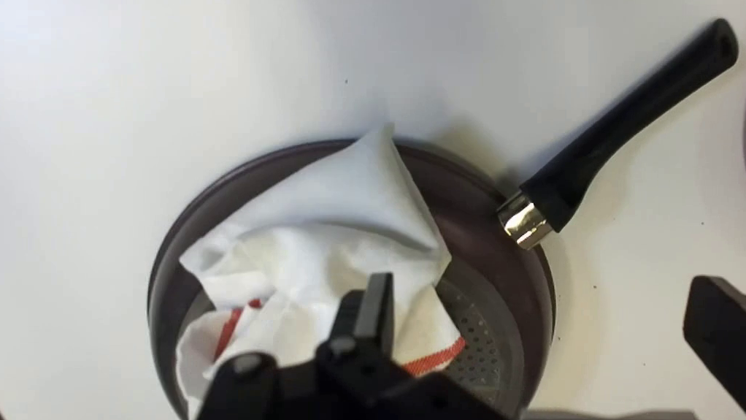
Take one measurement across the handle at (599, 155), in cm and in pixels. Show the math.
Actual size ≈ 20.0 cm
Edge pixels: (509, 234), (736, 37)
Apparent size = sqrt((736 - 509)^2 + (234 - 37)^2) = 301 px
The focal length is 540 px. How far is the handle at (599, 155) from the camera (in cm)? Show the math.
Depth = focal length * actual size / apparent size = 540 * 20.0 / 301 = 35.9 cm
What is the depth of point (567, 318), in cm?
43.4
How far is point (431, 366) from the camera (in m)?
0.322
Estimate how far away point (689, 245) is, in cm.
42.7
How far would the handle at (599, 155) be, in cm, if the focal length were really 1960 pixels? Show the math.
Depth = focal length * actual size / apparent size = 1960 * 20.0 / 301 = 130.2 cm
